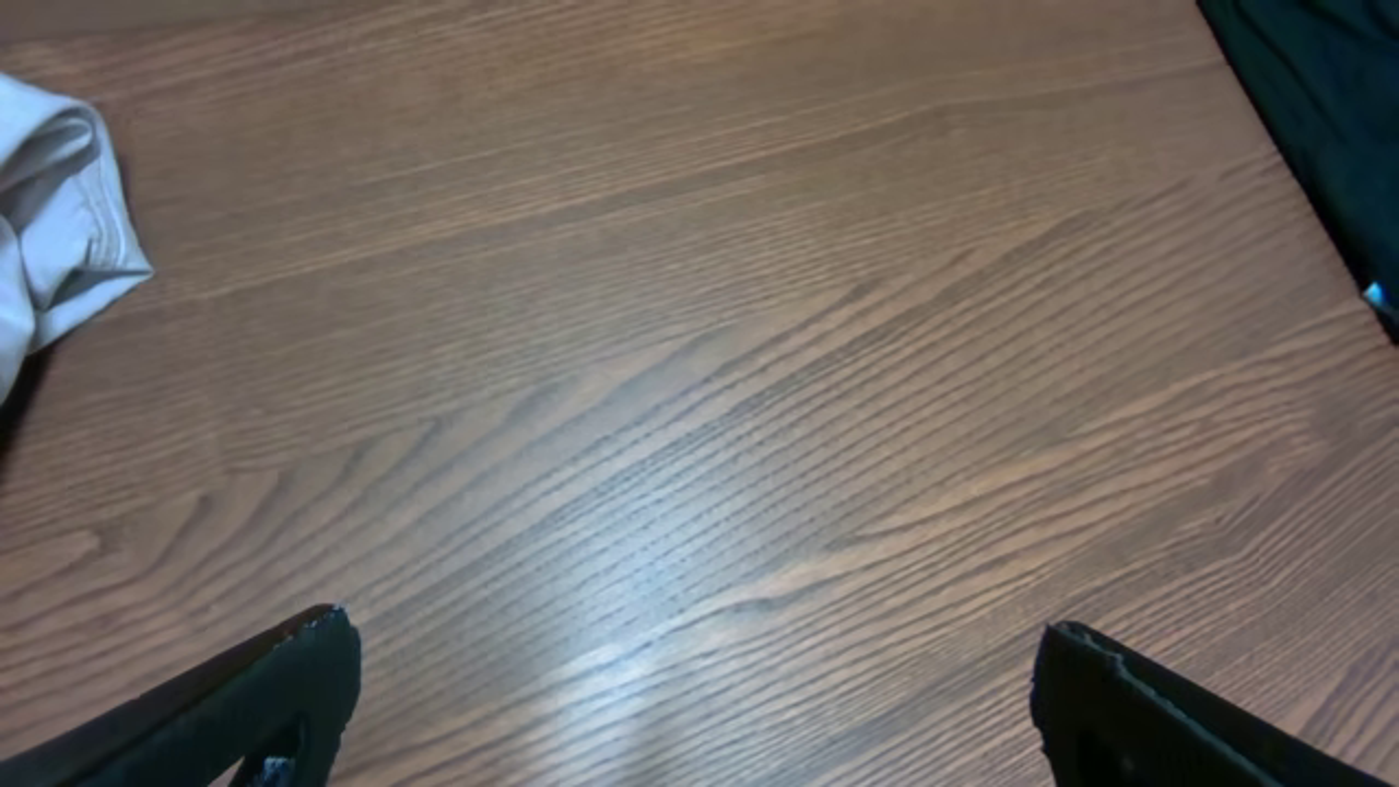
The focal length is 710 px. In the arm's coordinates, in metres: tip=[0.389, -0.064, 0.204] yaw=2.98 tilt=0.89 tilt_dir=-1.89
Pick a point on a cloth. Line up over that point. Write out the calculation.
Cloth: pixel (75, 263)
Going straight down, the gripper lands at: (593, 687)
Offset right in the image ≈ -0.225 m
Offset up in the image ≈ 0.156 m
Image right, in the arm's axes = (cos(yaw), sin(yaw)) = (cos(2.98), sin(2.98)) = (-0.987, 0.161)
Image up, in the arm's axes = (-sin(yaw), cos(yaw)) = (-0.161, -0.987)
Move = offset right × image right + offset up × image up = -0.225 × (-0.987, 0.161) + 0.156 × (-0.161, -0.987) = (0.197, -0.190) m
Goal = tip + move = (0.389, -0.064) + (0.197, -0.190) = (0.586, -0.254) m
Length of the move = √(0.197² + (-0.190)²) = 0.274 m
Lined up before moving (within 0.02 m)? 0.274 ≥ 0.02, so no
